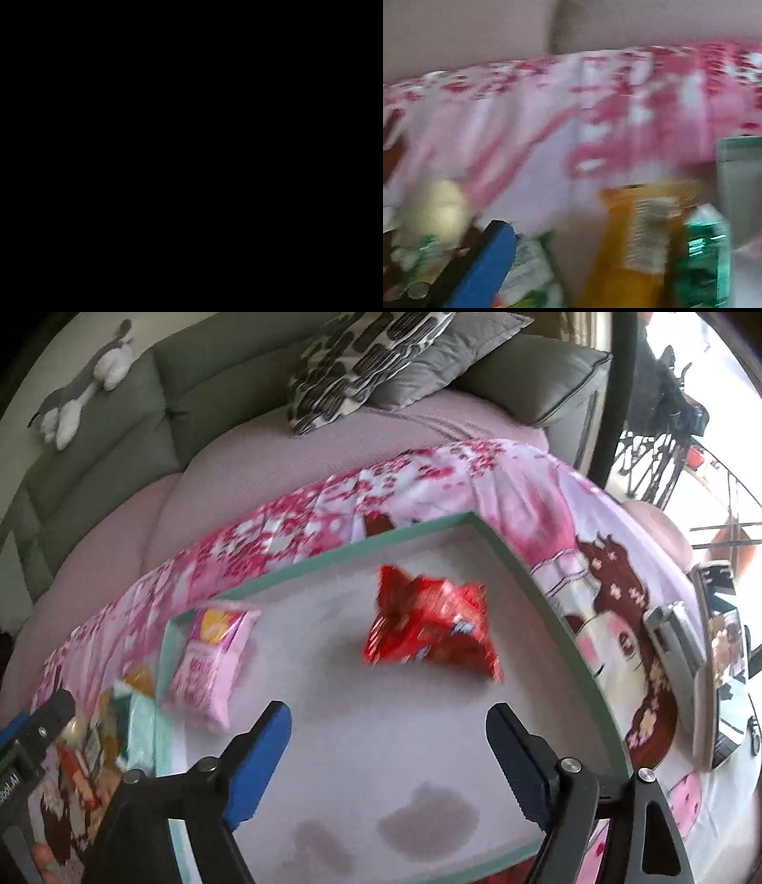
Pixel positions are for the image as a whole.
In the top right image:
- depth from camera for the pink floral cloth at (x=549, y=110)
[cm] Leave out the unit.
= 31.7
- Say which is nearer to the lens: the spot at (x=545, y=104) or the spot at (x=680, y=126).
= spot at (x=680, y=126)
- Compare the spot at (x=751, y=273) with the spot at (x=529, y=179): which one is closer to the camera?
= spot at (x=751, y=273)
